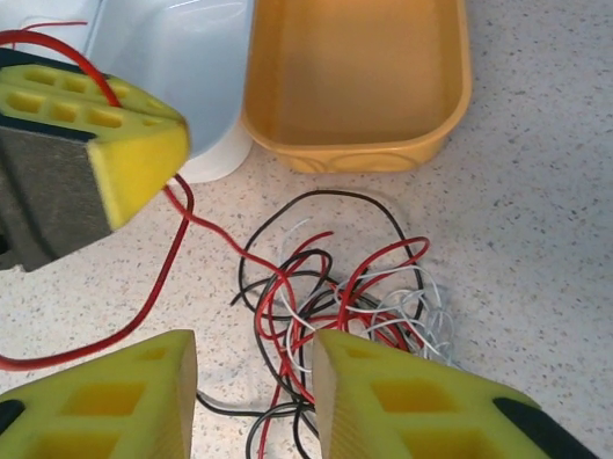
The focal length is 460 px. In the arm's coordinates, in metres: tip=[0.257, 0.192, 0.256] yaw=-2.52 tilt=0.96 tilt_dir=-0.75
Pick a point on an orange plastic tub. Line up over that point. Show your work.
Orange plastic tub: pixel (359, 82)
Spot straight below the gripper: (355, 397)
Error right in the picture ≈ 0.032 m
Error up in the picture ≈ 0.249 m
Picture right, in the arm's axes = (cos(yaw), sin(yaw)) = (cos(-2.52), sin(-2.52)) = (-0.813, -0.582)
Picture up, in the arm's axes = (-sin(yaw), cos(yaw)) = (0.582, -0.813)
Move = error right × picture right + error up × picture up = 0.032 × (-0.813, -0.582) + 0.249 × (0.582, -0.813) = (0.119, -0.221) m
New position = tip + move = (0.257, 0.192) + (0.119, -0.221) = (0.376, -0.029) m
Distance to move = √(0.119² + (-0.221)²) = 0.251 m
Lined up before the move (within 0.02 m)? 0.251 ≥ 0.02, so no
